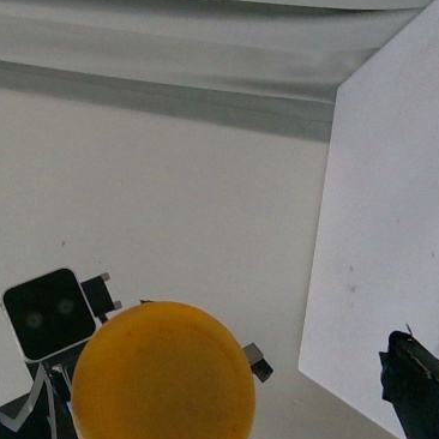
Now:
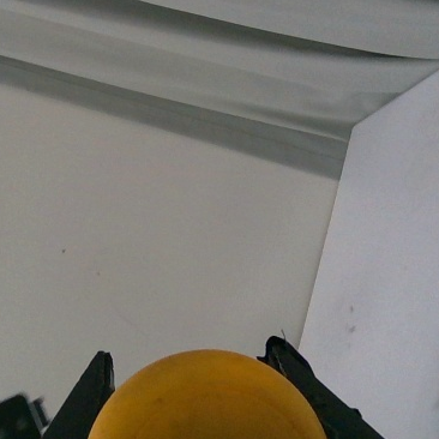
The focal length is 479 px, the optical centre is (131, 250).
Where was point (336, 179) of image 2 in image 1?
[326, 142]
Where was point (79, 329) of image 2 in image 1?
hidden
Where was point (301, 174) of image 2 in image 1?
[291, 141]
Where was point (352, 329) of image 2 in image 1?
[353, 288]
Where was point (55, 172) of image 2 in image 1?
[47, 166]
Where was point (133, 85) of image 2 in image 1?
[114, 72]
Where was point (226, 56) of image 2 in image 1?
[199, 31]
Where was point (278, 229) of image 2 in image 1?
[274, 199]
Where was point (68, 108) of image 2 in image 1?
[53, 102]
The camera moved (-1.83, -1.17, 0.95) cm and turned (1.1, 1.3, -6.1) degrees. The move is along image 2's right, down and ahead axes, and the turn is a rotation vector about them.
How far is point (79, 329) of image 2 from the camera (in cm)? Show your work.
Match in image 1: hidden, so can't triangulate
Depth ≈ 84.1 cm
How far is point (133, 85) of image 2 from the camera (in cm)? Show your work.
Match in image 1: (114, 72)
Lens distortion: small
Corrected for the turn = (114, 72) rotated by (-1.1, -1.3, 6.1) degrees = (122, 81)
Parallax in x = 122 - 133 = -11 px
Pixels from centre = 122 - 131 = -9 px
Depth = (focal length · move right - pixels from centre · move ahead) / parallax = (479 · (-1.83) - (-9) · 0.95) / (-11) = (-876.57 - (-8.55)) / (-11) = -868.02 / (-11) = 78.9 cm
